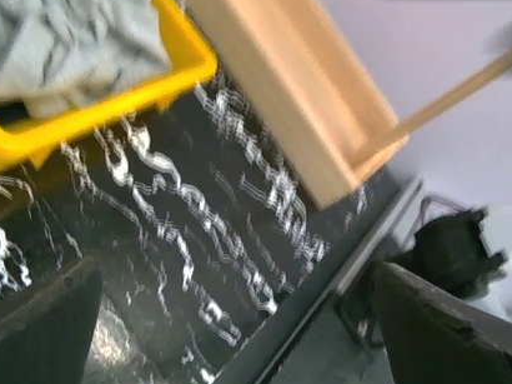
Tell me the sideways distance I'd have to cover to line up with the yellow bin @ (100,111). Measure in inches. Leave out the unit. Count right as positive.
-3.9
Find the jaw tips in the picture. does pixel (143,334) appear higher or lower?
lower
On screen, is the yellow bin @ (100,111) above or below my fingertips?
above
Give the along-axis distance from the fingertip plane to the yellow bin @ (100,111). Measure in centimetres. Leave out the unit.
18.5
